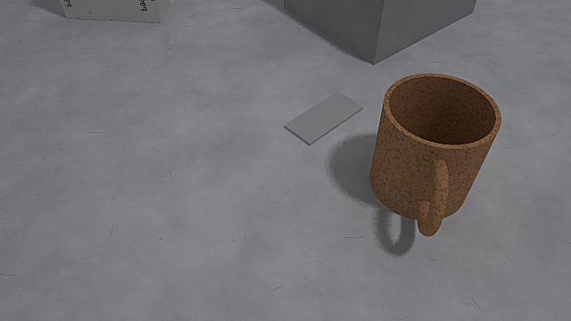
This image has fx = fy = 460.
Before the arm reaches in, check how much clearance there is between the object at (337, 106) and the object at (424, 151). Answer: 0.050 m.
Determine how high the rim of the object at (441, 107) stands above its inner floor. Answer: 0.076 m.
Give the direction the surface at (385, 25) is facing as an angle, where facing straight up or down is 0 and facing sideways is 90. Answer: 90°.
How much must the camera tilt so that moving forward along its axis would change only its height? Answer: 43°.
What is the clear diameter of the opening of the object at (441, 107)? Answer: 0.072 m.
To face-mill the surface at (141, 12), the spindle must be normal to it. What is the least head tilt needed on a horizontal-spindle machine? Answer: 0°.
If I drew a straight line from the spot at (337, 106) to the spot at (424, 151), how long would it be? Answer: 0.150 m.
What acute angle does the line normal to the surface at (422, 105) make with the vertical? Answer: 89°.
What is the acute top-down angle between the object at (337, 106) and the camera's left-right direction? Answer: 43°.
